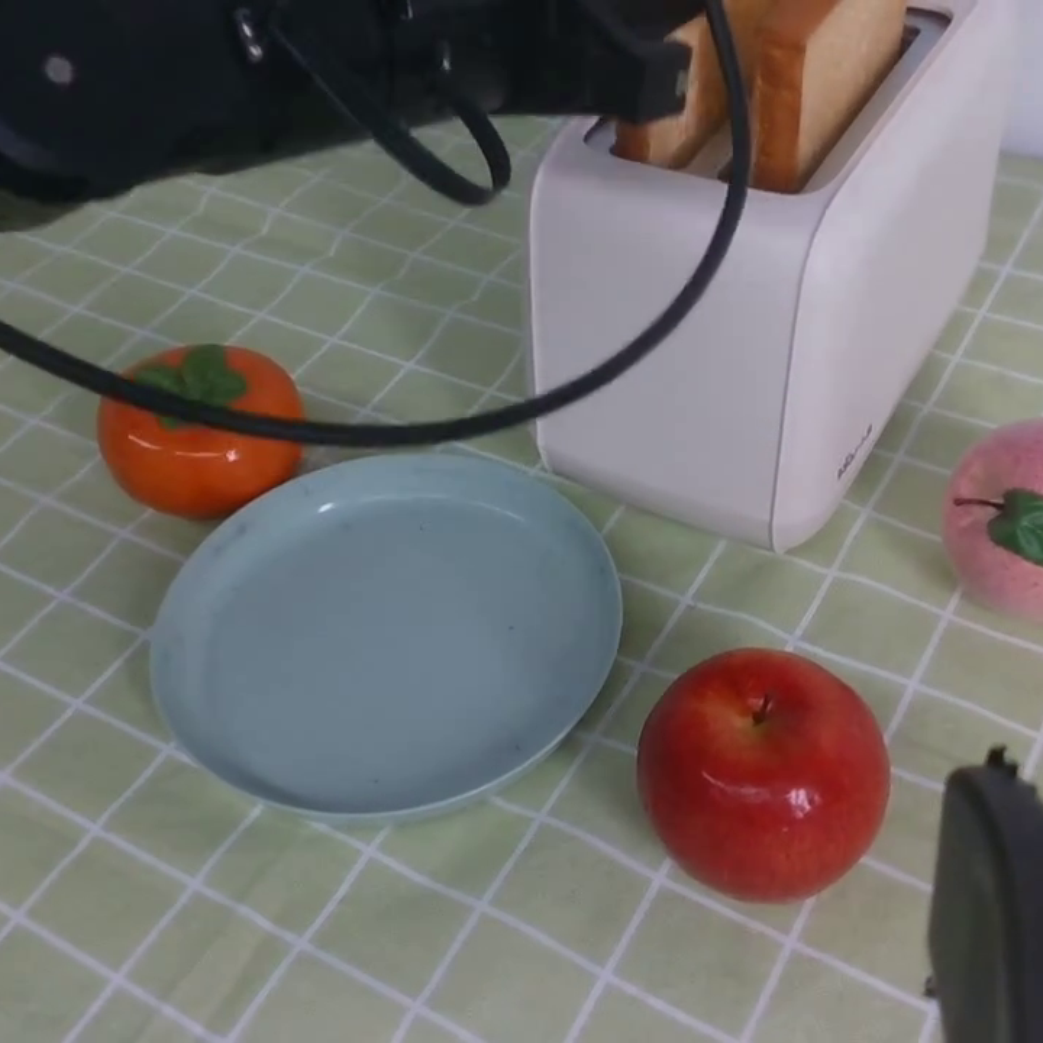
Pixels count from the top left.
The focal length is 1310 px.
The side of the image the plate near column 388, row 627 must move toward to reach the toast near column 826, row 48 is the right.
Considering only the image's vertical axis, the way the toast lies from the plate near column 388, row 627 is up.
